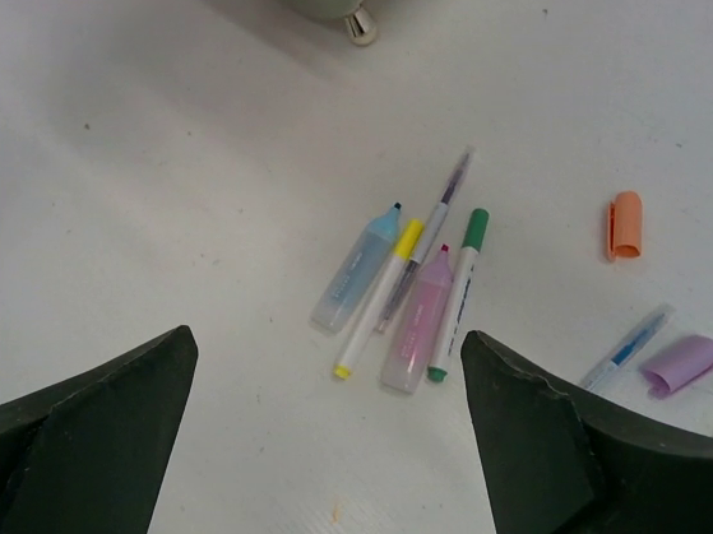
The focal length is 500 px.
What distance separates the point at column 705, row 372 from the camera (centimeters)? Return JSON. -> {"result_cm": 28.8}
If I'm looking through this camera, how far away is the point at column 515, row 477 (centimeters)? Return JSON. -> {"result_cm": 10.3}
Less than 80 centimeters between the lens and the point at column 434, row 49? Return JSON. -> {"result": true}
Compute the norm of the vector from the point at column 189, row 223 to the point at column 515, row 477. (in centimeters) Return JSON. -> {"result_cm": 35.1}
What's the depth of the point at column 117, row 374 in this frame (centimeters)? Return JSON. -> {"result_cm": 10.2}
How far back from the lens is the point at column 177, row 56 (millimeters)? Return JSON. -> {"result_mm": 467}
